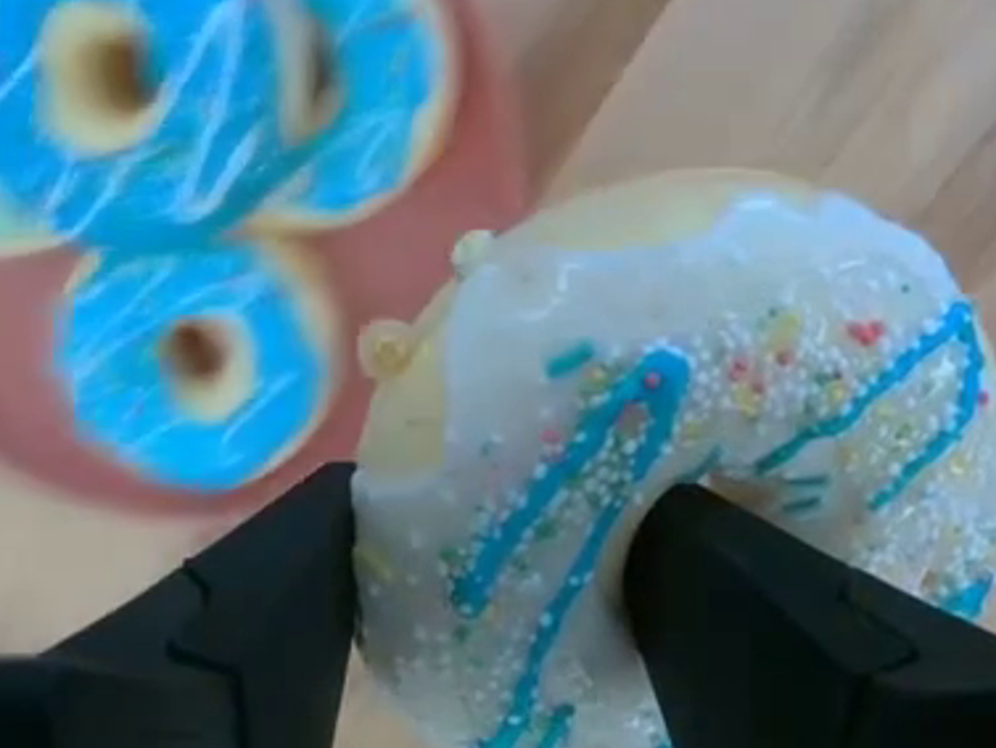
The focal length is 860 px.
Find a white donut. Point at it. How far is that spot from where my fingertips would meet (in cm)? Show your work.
Where the fingertips would meet: pixel (497, 505), depth ≈ 11.0 cm
White donut: pixel (709, 331), depth ≈ 8.6 cm
Forward = object depth − fingertip depth = 8.6 − 11.0 = -2.4 cm
Right of the fingertips ≈ 1.9 cm
Down from the fingertips ≈ -2.1 cm
Distance = √(forward² + right² + down²) = √((-2.4)² + 1.9² + (-2.1)²) = 3.7 cm
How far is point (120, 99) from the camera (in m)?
0.19
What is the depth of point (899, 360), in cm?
9.1
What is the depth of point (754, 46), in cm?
24.0
